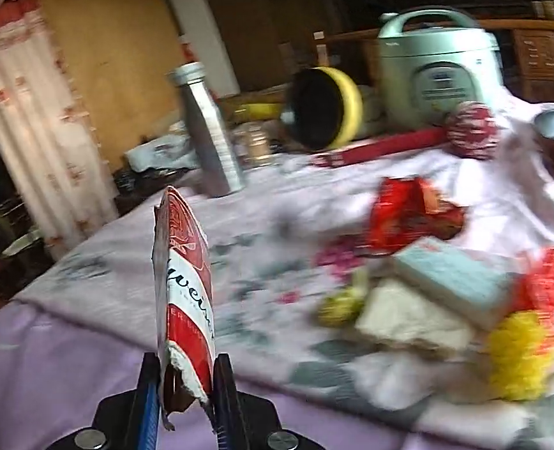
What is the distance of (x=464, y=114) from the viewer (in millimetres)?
511

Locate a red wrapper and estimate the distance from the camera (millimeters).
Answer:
(409,209), 353 millimeters

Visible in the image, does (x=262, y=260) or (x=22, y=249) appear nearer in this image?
(x=262, y=260)

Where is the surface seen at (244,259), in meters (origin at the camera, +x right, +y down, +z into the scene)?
(-0.035, 0.037, 0.417)

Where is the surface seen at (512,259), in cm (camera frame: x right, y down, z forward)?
(21.8, 2.4, 31.2)

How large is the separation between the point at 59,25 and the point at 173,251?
2.278 metres

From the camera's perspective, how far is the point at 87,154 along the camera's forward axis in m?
1.921

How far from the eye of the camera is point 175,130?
2.161 m

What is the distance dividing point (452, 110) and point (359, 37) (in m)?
0.907

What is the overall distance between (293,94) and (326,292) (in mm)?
487

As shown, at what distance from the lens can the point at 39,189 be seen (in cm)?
170.7

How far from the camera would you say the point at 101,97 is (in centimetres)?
204.5

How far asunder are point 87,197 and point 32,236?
1370 millimetres

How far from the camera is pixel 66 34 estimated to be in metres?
1.794

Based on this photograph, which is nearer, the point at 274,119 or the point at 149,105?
the point at 274,119

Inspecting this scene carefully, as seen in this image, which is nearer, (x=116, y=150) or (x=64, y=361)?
(x=64, y=361)

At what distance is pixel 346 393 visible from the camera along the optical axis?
0.232 meters

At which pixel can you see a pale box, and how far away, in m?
(450, 283), 0.277 m

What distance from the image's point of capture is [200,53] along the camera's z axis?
2667mm
